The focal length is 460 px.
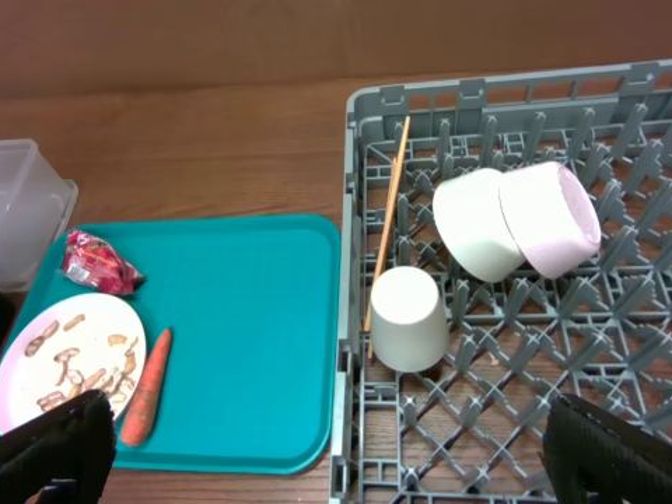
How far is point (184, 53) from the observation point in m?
0.73

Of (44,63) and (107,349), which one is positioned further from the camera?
(44,63)

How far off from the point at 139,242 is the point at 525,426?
51.7cm

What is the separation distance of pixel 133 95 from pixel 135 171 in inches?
7.54

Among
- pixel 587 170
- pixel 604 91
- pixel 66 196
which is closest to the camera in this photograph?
pixel 587 170

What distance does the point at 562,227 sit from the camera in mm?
407

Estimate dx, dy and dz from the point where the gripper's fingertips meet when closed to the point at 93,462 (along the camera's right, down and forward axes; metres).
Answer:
(-0.045, 0.007, -0.008)

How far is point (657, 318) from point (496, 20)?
0.43m

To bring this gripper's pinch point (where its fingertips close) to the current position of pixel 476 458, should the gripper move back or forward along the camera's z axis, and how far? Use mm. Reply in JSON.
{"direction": "forward", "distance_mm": 326}

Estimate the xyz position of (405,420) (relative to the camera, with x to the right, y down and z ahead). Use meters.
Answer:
(0.066, 0.161, 0.436)

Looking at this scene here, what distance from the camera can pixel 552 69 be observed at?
674 mm

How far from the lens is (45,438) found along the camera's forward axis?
0.238 feet

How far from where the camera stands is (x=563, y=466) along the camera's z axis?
89mm

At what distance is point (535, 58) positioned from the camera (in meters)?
0.66

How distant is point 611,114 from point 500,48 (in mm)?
188

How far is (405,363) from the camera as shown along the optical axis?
415 mm

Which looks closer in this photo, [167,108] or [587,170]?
[587,170]

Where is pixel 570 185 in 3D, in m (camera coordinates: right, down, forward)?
(0.222, -0.063, 0.433)

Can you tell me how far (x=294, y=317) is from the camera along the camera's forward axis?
0.53 meters

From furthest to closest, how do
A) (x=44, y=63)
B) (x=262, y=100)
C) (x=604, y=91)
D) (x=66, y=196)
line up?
(x=44, y=63) > (x=262, y=100) > (x=66, y=196) > (x=604, y=91)

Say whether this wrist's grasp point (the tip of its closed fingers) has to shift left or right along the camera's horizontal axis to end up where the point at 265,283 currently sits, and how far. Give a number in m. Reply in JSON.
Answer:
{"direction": "left", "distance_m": 0.084}

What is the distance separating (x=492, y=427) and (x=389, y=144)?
37.0cm

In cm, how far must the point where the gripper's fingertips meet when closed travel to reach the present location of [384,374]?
38.9

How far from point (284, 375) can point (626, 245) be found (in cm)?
36.5

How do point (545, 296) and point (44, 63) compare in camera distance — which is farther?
point (44, 63)

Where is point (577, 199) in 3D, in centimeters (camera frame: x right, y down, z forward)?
(23.1, -5.0, 43.6)

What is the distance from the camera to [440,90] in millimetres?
549
